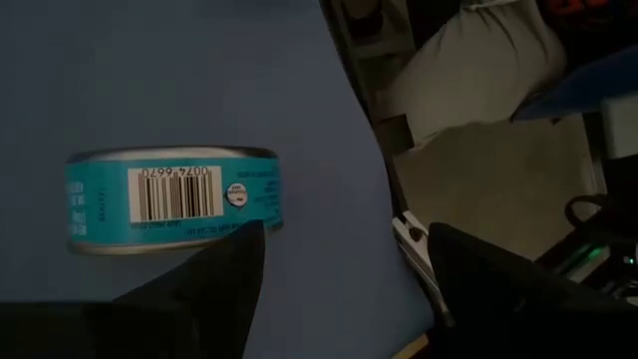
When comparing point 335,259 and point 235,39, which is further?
point 335,259

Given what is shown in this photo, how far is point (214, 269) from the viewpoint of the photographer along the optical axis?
0.070 meters

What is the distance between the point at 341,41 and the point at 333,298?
18.4 centimetres

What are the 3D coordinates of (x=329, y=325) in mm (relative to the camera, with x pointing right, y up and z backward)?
(6, -102, -230)

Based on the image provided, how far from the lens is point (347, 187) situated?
23.4 centimetres

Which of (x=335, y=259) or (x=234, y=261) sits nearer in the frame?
(x=234, y=261)

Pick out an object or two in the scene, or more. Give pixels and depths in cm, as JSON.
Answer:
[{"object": "blue-label tin", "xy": [171, 197], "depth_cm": 11.0}]

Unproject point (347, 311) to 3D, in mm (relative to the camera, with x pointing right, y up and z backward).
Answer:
(19, -94, -236)

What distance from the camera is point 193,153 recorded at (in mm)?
113

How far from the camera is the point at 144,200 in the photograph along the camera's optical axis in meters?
0.108

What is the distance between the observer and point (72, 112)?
166 mm

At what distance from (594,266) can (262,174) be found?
0.378m

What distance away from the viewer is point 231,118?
0.199m

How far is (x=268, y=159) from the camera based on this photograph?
133 mm

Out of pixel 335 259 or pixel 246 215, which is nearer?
pixel 246 215

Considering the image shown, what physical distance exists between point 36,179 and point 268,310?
0.147 m

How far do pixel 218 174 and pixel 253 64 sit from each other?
0.114 metres

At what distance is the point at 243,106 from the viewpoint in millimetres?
202
